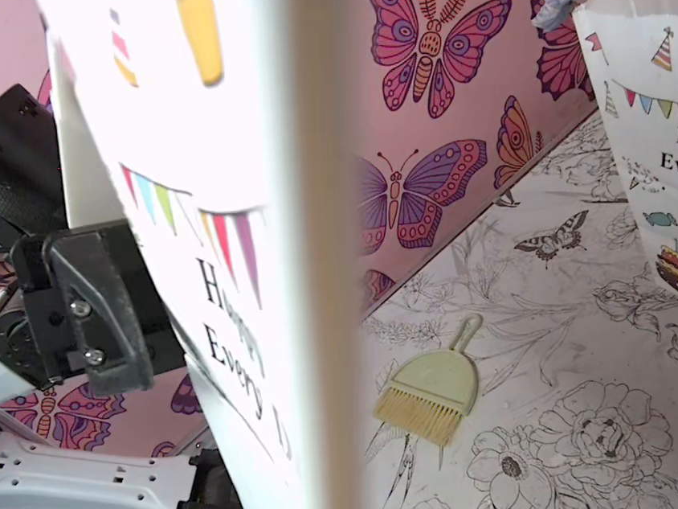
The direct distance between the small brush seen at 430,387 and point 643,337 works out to 22.2 cm.
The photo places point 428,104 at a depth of 79.8 cm.
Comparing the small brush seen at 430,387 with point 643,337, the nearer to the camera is point 643,337.
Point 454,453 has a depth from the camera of 52.9 cm.
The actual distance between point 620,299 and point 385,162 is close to 37.3 cm.
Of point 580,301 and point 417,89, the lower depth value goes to point 580,301.
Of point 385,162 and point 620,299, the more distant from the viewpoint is point 385,162.
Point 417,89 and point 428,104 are 2.7 cm apart.
